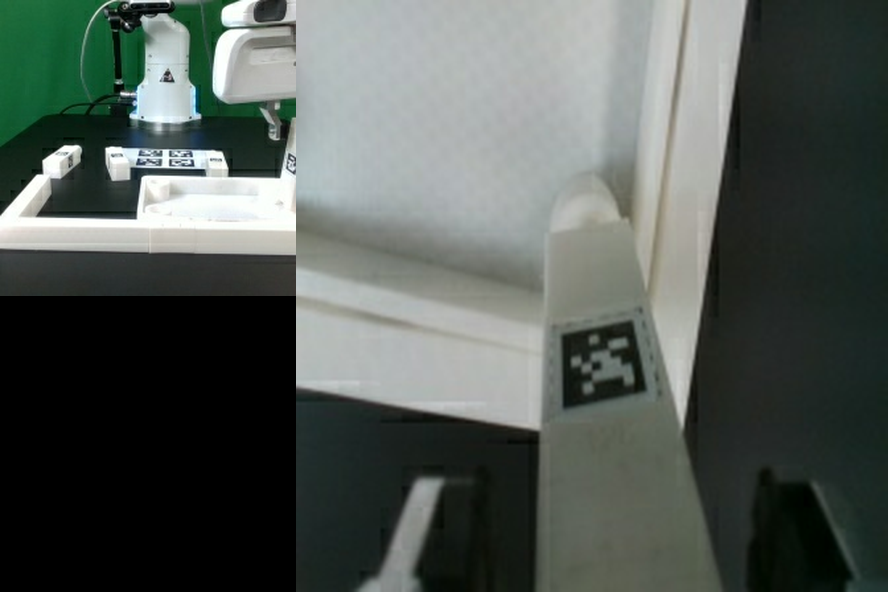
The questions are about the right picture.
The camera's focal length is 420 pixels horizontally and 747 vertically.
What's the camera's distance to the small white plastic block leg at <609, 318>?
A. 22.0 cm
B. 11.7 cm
B
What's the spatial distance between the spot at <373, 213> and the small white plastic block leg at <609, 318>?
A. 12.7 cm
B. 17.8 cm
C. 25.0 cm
A
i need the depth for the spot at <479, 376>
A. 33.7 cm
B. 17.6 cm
B
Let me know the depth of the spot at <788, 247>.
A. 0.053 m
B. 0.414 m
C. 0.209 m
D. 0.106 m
C
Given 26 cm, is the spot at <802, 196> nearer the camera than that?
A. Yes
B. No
A
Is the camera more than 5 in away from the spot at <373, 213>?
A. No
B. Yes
B
